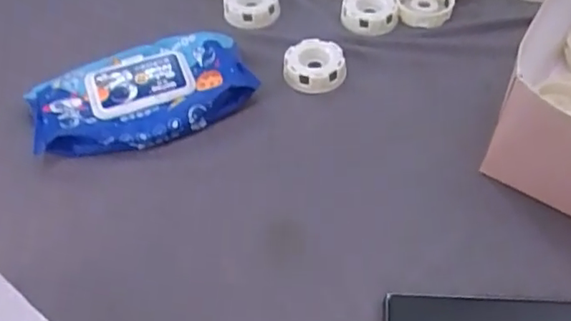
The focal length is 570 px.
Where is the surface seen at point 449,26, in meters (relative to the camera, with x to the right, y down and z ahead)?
(0.180, -0.148, 0.614)

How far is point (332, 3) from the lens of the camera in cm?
65.1

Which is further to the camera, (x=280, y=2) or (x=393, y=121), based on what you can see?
(x=280, y=2)

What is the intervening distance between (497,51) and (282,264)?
33.0 cm

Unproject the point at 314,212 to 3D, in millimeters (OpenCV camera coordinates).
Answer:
(24, 42, 463)

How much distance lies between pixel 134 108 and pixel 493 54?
36.6 cm

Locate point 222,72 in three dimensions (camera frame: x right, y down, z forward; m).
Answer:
(-0.060, -0.085, 0.550)

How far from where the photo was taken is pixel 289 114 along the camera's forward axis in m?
0.546

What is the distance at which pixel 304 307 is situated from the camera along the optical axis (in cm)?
41.9

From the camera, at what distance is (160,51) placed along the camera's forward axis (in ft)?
1.830

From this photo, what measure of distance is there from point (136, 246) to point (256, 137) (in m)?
0.144

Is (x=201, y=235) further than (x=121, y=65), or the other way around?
(x=121, y=65)

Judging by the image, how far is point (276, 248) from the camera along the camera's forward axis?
1.478 feet

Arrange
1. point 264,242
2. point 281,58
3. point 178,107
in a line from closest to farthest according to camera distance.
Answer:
point 264,242
point 178,107
point 281,58

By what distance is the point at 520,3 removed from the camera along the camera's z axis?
64.3 cm

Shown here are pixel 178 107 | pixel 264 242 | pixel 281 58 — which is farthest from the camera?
pixel 281 58

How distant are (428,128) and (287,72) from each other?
14.8cm

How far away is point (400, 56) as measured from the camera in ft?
1.947

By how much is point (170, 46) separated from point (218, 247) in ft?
0.733

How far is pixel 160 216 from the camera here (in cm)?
47.3

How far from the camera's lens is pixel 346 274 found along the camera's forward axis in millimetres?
428

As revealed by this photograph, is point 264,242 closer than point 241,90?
Yes

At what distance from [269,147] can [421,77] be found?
7.18 inches
